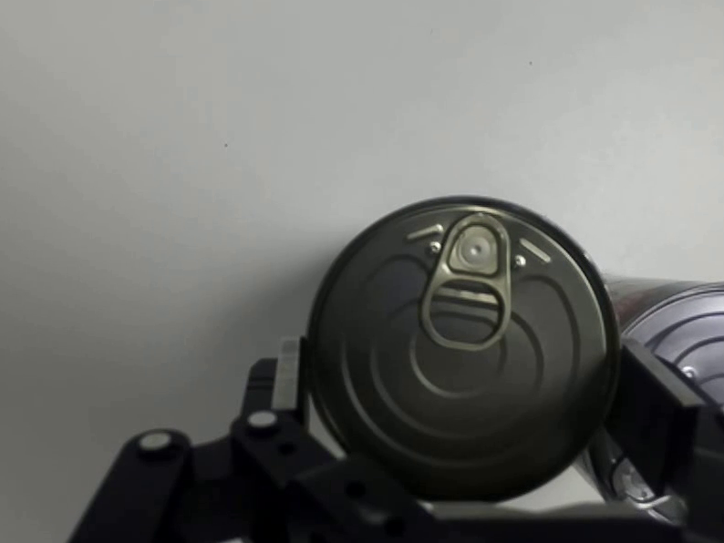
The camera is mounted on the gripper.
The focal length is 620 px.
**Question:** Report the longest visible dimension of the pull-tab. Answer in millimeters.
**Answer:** 31 millimetres.

